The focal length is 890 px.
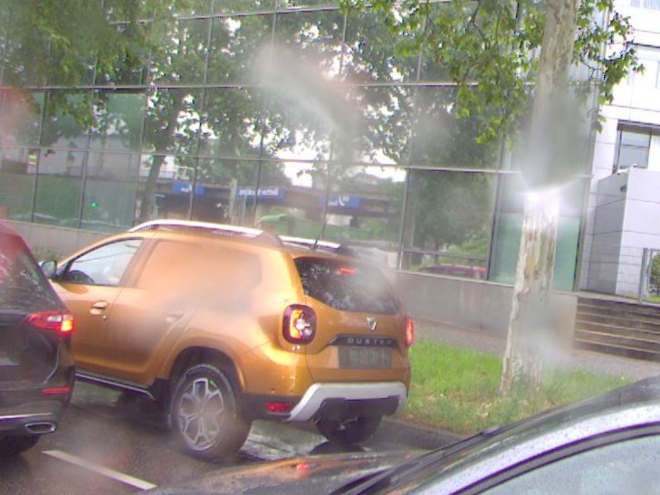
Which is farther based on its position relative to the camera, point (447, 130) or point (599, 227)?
point (599, 227)

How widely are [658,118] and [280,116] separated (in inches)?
791

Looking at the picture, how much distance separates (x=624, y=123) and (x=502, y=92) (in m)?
32.8

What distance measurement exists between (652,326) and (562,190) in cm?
998

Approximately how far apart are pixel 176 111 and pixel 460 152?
18.4 m

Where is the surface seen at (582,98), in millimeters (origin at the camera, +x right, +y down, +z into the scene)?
(3768, -2147, 12979)

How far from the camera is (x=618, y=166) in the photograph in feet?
142

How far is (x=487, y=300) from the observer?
20216mm

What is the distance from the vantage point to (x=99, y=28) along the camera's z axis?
62.1 ft

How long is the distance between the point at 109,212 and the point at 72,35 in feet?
34.5

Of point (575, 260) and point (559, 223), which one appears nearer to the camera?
point (559, 223)

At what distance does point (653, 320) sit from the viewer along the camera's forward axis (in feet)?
61.3

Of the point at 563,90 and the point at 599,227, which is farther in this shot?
the point at 599,227

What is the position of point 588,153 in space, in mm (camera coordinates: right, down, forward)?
(5598, -1980, 18758)

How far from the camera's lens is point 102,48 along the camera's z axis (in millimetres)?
18715

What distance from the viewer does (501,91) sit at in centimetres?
1390

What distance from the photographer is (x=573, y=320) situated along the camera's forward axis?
1881 centimetres

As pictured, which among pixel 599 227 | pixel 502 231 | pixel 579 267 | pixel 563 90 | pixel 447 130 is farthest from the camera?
pixel 599 227

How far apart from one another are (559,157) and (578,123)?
3.80 m

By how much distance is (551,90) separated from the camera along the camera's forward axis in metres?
9.55

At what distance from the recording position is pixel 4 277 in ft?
17.6

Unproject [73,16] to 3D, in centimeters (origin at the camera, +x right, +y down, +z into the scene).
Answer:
(-478, -424, 1835)

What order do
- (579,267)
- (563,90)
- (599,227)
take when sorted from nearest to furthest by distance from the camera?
1. (563,90)
2. (579,267)
3. (599,227)
